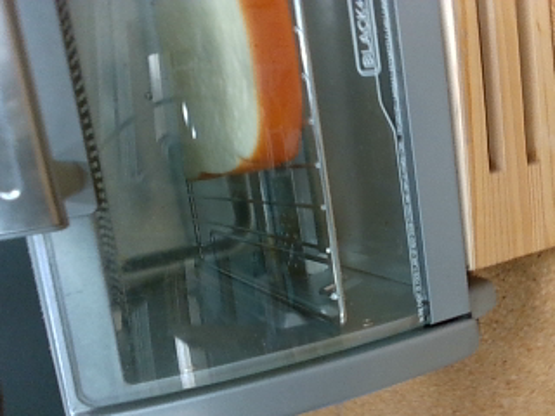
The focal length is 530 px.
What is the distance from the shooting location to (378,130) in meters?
0.236

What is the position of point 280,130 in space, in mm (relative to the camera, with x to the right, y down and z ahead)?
(-3, -32, 221)

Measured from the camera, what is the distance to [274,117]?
0.219 m

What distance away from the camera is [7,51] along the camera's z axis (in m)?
0.145

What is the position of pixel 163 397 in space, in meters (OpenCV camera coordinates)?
(-0.048, 0.075, 0.209)

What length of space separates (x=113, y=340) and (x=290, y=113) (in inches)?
4.48

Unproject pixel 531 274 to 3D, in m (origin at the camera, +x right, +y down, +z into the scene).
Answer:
(0.137, 0.038, 0.299)

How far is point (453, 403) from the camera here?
0.381 meters

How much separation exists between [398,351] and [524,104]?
13.4 cm

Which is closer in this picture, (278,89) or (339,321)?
(278,89)

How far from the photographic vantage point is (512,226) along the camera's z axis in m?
0.260

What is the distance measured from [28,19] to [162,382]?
0.143 metres

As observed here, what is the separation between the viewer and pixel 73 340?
0.203 meters

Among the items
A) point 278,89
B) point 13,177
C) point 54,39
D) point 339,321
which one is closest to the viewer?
point 13,177

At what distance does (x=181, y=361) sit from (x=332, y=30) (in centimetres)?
15.2

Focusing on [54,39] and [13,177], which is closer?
[13,177]

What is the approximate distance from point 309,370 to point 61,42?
158 mm

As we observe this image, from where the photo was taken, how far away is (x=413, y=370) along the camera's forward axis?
0.236 m

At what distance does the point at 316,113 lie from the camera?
0.221 meters

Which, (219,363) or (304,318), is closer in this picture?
(219,363)

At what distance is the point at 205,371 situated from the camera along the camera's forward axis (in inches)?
8.41

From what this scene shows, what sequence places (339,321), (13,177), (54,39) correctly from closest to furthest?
(13,177) → (54,39) → (339,321)

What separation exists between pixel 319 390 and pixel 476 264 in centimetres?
9.5
